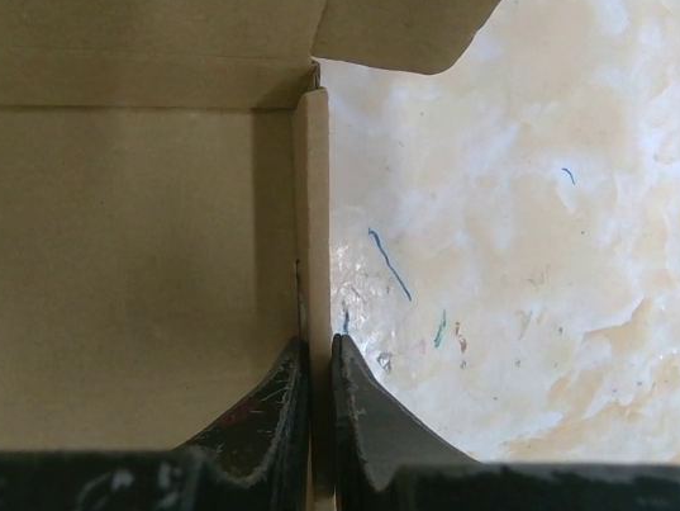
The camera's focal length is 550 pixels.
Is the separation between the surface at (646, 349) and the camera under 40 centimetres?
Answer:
yep
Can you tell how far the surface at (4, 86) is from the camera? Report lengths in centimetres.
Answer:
12.6
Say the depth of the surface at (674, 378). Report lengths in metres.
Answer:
0.190
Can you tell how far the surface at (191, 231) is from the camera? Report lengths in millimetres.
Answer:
146
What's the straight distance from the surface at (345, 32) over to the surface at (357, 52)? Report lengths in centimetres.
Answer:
0.9
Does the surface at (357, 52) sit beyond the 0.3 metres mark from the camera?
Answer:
nope
